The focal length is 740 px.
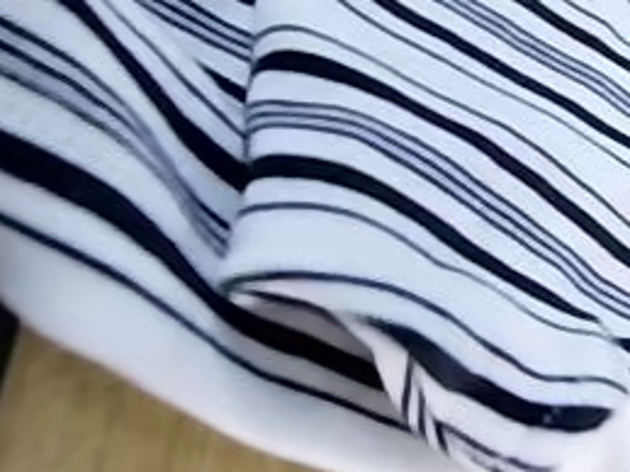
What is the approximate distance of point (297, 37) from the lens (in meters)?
0.11

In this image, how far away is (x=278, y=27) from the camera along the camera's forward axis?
11.2cm

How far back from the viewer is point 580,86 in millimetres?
143

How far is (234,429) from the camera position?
108mm

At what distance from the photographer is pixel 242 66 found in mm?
109

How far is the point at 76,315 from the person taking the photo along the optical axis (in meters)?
0.10

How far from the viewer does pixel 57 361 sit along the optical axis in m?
0.10

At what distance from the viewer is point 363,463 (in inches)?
4.53
